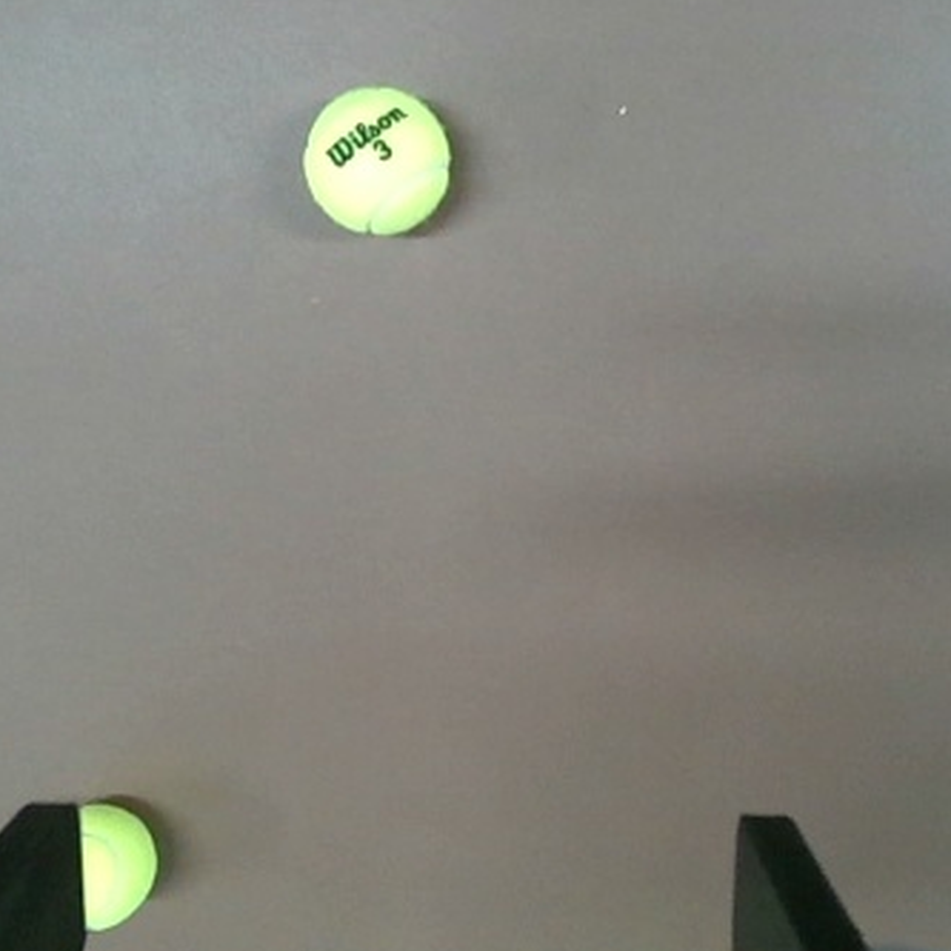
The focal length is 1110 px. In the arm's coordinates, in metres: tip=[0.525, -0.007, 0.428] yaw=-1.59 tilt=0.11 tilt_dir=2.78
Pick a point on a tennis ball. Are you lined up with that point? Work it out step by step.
Tennis ball: at (378, 158)
Where the gripper would land: (490, 420)
Gap right in the picture ≈ -0.047 m
Gap up in the picture ≈ 0.131 m
Picture right, in the arm's axes = (cos(yaw), sin(yaw)) = (cos(-1.59), sin(-1.59)) = (-0.019, -1.000)
Picture up, in the arm's axes = (-sin(yaw), cos(yaw)) = (1.000, -0.019)
Move = gap right × picture right + gap up × picture up = -0.047 × (-0.019, -1.000) + 0.131 × (1.000, -0.019) = (0.132, 0.045) m
New position = tip + move = (0.525, -0.007) + (0.132, 0.045) = (0.657, 0.038) m
Distance to move = √(0.132² + 0.045²) = 0.139 m
Lined up (within 0.02 m)? 0.139 ≥ 0.02, so no
